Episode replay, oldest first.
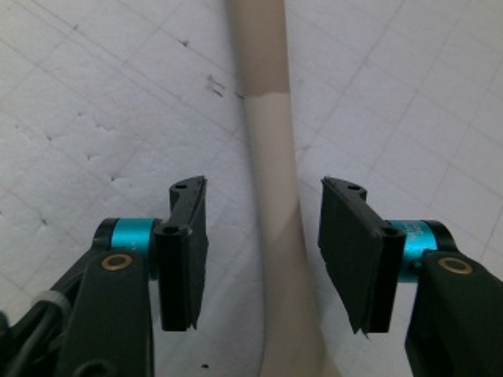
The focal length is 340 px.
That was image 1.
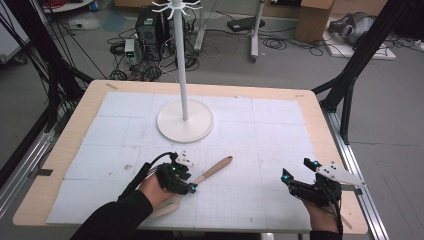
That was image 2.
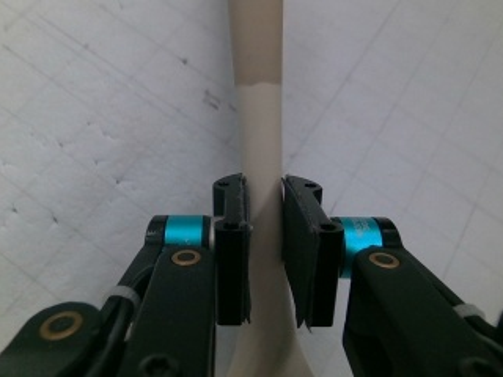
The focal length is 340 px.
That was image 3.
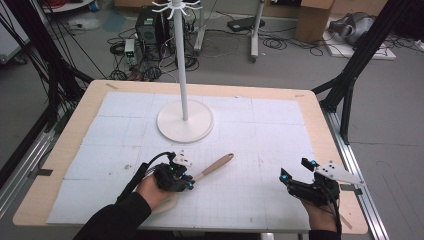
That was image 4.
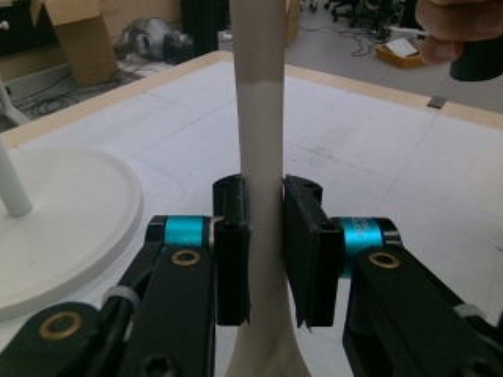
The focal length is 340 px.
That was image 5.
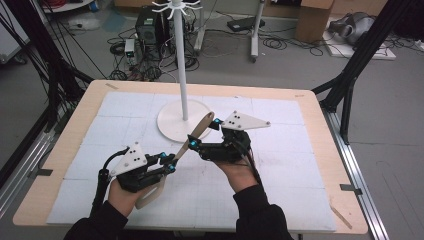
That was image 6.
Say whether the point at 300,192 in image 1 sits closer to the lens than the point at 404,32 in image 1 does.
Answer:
yes
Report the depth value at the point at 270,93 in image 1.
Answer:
12.6 cm
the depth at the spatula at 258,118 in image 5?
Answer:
9.3 cm
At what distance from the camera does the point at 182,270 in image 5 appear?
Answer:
6.5 cm
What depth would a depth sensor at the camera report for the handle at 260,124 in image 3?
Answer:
9.3 cm
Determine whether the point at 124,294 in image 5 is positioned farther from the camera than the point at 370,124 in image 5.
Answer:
no
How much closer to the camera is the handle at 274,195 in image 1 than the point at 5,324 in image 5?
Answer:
10.0 cm
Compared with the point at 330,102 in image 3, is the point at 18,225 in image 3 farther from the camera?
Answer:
no
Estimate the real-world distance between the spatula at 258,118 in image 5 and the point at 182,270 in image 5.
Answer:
4.7 cm
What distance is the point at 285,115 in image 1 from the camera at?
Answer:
12.5 cm
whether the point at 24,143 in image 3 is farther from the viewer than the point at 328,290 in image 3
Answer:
yes
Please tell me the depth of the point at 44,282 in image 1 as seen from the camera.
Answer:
9.9 cm
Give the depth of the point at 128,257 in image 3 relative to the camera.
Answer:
11.5 cm
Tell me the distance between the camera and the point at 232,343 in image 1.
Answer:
10.4 cm
